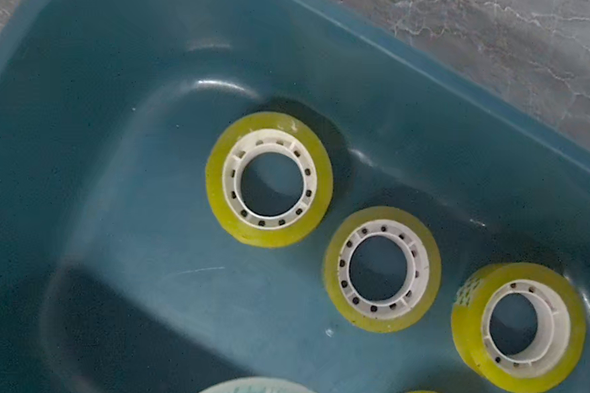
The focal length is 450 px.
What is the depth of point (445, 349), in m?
0.188
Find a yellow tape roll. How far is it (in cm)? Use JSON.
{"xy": [266, 132], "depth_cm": 17.0}
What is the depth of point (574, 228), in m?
0.174
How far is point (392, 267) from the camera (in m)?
0.187
